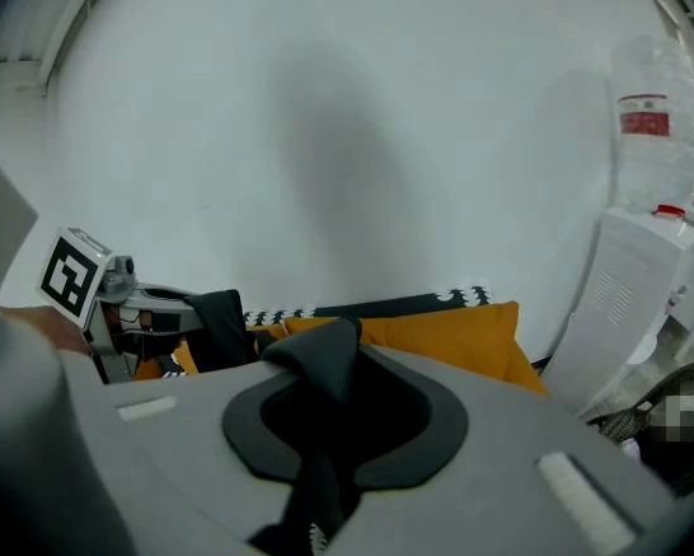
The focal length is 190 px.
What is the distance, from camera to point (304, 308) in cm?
59.3

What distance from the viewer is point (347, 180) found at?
39.2 centimetres

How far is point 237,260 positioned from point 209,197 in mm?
198

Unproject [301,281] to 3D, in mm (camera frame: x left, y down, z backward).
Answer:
(129, 12, -544)

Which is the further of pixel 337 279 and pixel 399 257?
pixel 337 279

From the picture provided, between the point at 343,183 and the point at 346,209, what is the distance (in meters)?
0.059

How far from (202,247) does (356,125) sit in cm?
57.2

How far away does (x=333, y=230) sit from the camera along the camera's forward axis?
457 mm

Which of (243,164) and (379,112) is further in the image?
(243,164)

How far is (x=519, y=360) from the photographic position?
364 millimetres

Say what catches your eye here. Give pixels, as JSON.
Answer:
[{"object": "black strap", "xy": [322, 369]}]

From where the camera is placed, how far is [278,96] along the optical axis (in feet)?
1.003

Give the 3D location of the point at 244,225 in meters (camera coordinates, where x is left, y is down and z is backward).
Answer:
(0.280, -0.137, -0.477)

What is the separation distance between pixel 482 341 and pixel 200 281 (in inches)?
34.27

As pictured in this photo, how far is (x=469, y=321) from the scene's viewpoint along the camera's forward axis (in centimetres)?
37.5

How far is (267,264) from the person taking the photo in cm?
52.8

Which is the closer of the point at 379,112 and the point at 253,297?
the point at 379,112

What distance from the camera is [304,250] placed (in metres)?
0.493
